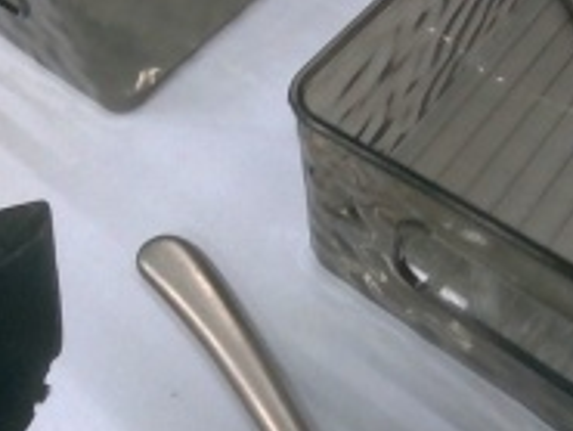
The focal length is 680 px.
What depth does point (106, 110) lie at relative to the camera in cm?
25.3

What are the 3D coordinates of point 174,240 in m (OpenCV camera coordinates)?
(-0.035, 0.008, 0.216)

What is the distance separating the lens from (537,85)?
23.9 centimetres

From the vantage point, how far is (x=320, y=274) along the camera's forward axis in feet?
0.696

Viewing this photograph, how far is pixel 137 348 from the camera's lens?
204 mm

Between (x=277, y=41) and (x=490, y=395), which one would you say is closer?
(x=490, y=395)

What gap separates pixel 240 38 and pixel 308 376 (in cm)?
13.8

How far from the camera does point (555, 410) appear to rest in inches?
6.74

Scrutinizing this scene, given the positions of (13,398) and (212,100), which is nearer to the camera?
(13,398)

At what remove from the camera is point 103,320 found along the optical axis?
0.210 meters

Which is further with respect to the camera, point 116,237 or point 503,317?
point 116,237

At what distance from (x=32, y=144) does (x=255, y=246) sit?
9.5cm

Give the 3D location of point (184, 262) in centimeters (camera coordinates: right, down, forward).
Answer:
(-3.2, 1.4, 21.2)

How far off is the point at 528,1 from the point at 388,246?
146 millimetres

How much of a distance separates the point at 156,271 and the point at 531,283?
119mm

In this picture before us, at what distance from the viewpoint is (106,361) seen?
0.203m

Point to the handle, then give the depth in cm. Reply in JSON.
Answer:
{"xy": [246, 370], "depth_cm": 19.4}

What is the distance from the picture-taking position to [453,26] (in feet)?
0.683
